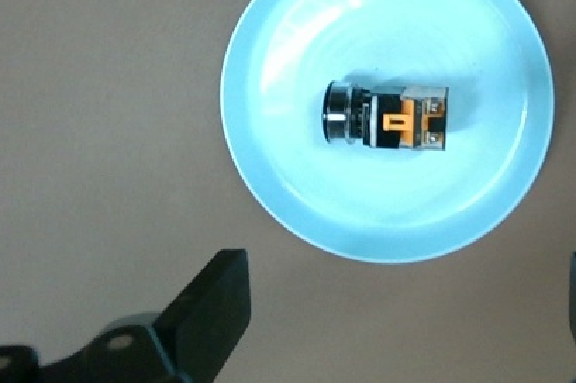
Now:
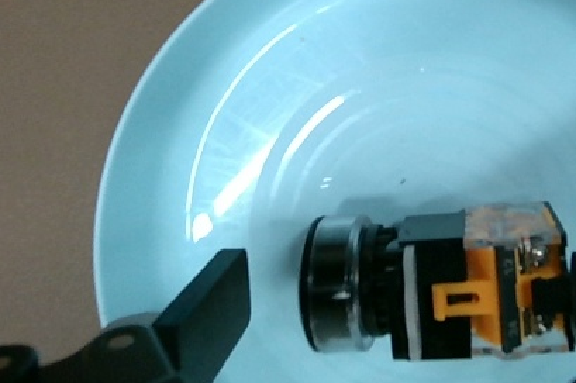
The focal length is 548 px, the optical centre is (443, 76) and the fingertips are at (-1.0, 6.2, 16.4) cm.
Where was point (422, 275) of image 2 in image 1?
[379, 109]
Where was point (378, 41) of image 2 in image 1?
out of view
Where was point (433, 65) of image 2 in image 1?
[398, 11]
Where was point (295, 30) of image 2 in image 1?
out of view
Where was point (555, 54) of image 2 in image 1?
[463, 14]
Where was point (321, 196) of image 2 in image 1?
[334, 71]
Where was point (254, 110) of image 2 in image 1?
[302, 22]
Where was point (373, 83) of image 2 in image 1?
[366, 16]
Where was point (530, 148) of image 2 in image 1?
[443, 59]
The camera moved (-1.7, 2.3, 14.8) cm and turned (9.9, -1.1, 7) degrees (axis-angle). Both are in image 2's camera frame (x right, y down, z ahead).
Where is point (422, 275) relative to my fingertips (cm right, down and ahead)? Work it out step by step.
Same point in image 1: (379, 109)
Lens distortion: small
Corrected for the turn = (379, 109) rotated by (-9.9, 1.1, -7) degrees = (399, 213)
Disparity in y = 213 - 275 = -62 px
Pixels from centre = 213 - 76 = 137 px
Depth = (focal length × move down - pixels from centre × move ahead) / disparity = (548 × 2.3 - 137 × 14.8) / (-62) = (1260.4 - 2027.6) / (-62) = -767.2 / (-62) = 12.4 cm
Right of the camera = (x - centre x) × depth / focal length = (422 - 443) × 12.4 / 548 = -0.5 cm
Down from the camera = (y - centre y) × depth / focal length = (275 - 76) × 12.4 / 548 = 4.5 cm
Offset = (right, down, depth) - fingertips = (-0.5, 4.5, 12.4) - (-1.0, 6.2, 16.4) = (0.5, -1.7, -4.0) cm
If I closed now, would that point be between the fingertips? no
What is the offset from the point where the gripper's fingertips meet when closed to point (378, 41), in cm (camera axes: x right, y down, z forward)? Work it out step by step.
Same point in image 1: out of view, so can't triangulate
Depth by eye ≈ 15.9 cm
Right of the camera = (x - centre x) × depth / focal length = (378 - 443) × 15.9 / 548 = -1.9 cm
Down from the camera = (y - centre y) × depth / focal length = (41 - 76) × 15.9 / 548 = -1.0 cm
Offset = (right, down, depth) - fingertips = (-1.9, -1.0, 15.9) - (-1.0, 6.2, 16.4) = (-0.9, -7.2, -0.5) cm
If I closed now, would that point be between the fingertips? no
